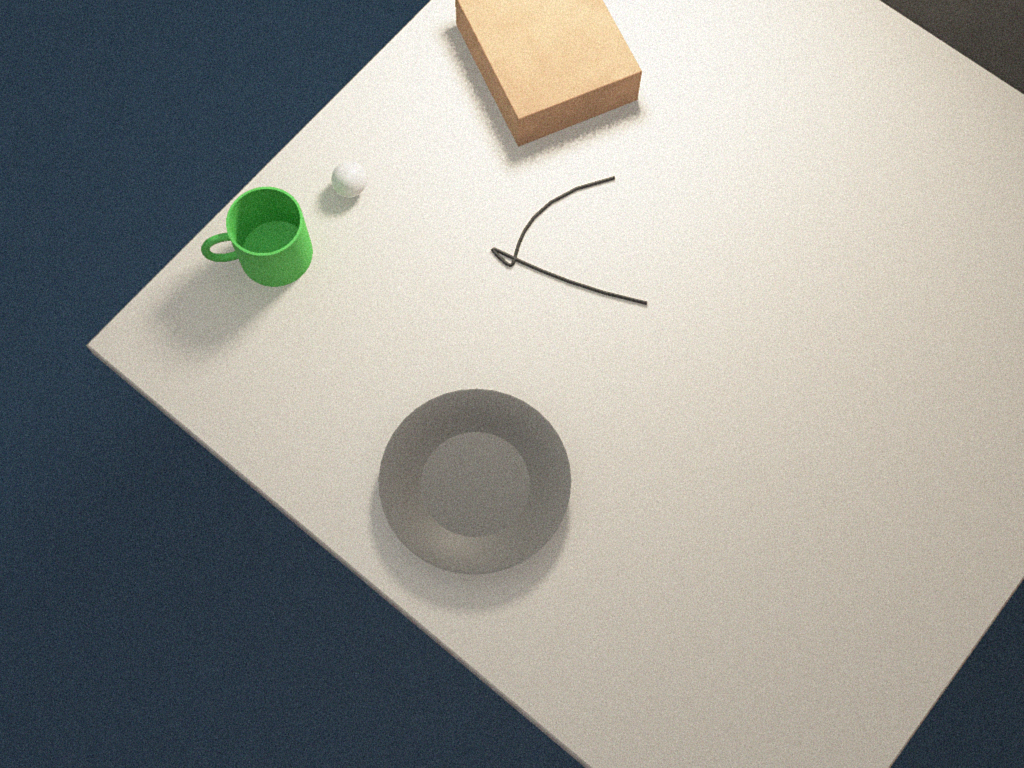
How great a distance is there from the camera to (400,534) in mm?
1519

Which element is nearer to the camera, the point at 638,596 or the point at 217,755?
the point at 638,596

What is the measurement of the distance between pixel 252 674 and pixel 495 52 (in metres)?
1.06

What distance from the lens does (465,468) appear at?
1563 millimetres

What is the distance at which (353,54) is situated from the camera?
255.9 centimetres

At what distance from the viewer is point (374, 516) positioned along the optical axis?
60.93 inches

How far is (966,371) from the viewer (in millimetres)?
1609

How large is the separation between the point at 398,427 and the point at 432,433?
0.04 m

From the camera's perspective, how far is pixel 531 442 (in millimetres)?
1566

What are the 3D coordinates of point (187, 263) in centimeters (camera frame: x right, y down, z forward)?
(-38.5, -14.3, 165.1)

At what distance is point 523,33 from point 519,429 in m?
0.49

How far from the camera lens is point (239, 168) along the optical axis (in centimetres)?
247.8

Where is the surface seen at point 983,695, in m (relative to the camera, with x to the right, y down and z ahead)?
(0.734, 0.485, 2.170)

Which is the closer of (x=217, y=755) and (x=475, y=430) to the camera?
(x=475, y=430)

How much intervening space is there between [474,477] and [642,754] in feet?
1.15

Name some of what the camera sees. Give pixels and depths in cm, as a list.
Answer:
- ball (349,179): 164.5 cm
- mug (265,232): 166.1 cm

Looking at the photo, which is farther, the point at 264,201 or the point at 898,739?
the point at 264,201

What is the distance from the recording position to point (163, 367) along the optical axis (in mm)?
1607
